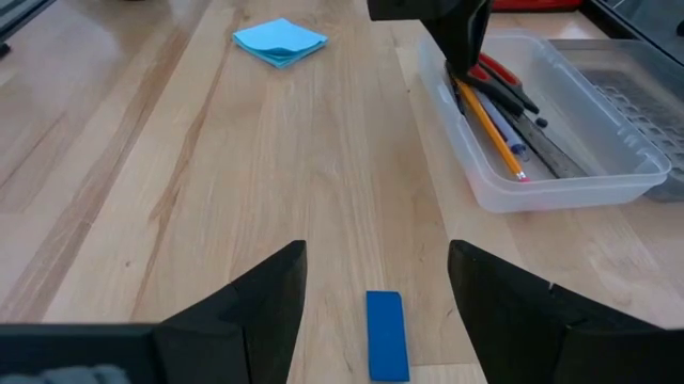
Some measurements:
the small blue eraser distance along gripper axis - 5.2cm.
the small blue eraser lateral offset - 1.3cm right.
